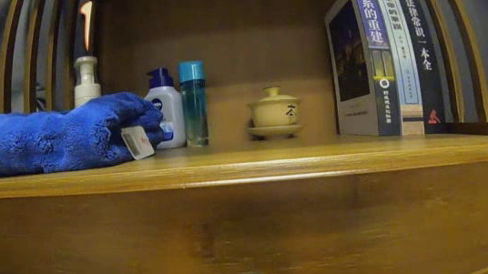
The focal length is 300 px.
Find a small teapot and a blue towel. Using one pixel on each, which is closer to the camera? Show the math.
Small teapot: pixel (276, 109), depth ~ 41.8 cm
Blue towel: pixel (29, 143), depth ~ 19.5 cm
Comparison: 19.5 < 41.8
Answer: blue towel
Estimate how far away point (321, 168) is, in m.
0.157
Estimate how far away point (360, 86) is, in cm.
36.4
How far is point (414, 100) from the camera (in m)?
0.315
